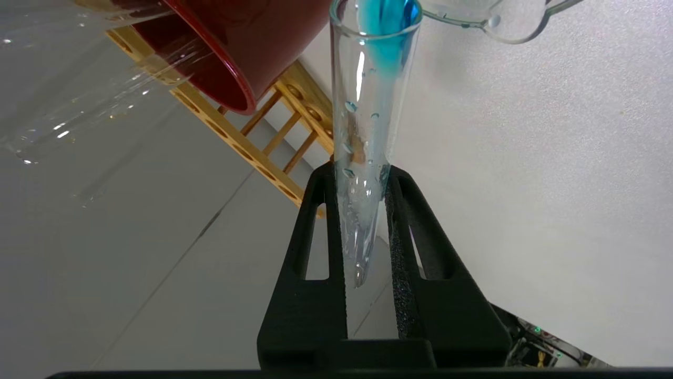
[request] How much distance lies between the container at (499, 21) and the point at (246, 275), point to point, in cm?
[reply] approx 54.4 cm
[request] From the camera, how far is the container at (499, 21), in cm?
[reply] Approximately 9.9 cm.
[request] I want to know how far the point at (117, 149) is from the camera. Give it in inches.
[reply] 16.5 in, roughly.
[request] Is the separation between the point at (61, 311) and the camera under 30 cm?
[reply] Nope.
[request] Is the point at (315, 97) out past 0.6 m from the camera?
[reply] Nope.
